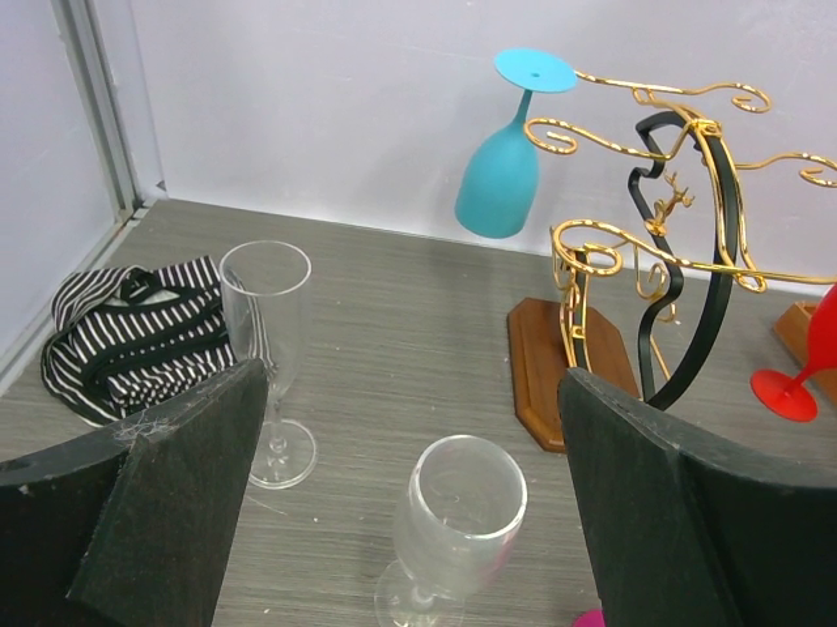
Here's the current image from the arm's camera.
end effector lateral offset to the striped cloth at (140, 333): 10.8 inches left
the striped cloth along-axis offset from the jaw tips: 8.8 inches
